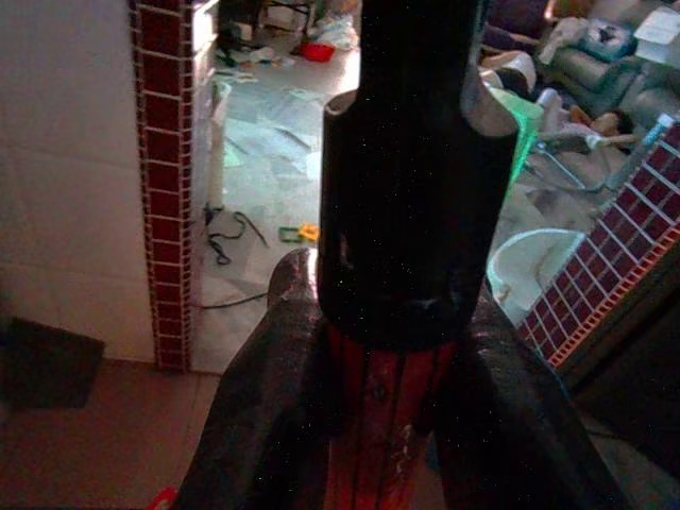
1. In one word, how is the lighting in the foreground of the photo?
Dim
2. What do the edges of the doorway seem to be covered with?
Small dark red tiles
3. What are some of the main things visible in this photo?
A dark gripper with a black and red cylindrical object, tiled doorway edges, a cluttered floor, cables and a grey sofa.
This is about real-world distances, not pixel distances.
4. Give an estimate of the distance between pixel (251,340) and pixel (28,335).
Just about 0.98 m.
